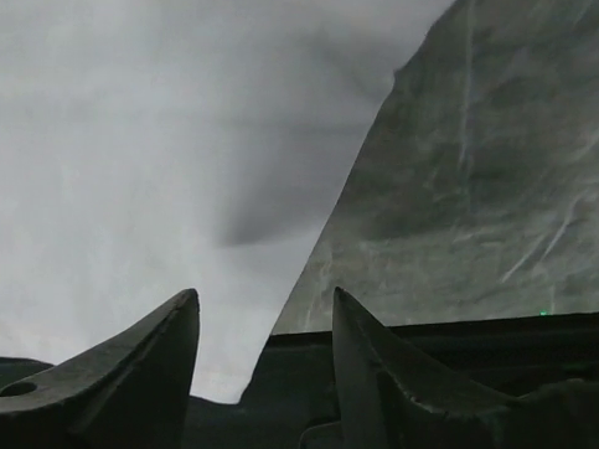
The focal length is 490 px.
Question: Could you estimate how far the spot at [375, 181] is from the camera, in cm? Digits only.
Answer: 15.0

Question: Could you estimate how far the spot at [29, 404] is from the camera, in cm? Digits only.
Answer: 6.2

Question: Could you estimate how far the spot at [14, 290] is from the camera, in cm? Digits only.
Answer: 18.3

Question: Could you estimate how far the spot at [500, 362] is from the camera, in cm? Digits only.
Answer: 21.3

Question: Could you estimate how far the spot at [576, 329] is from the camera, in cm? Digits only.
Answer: 20.2

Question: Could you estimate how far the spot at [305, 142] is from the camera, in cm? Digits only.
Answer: 13.8

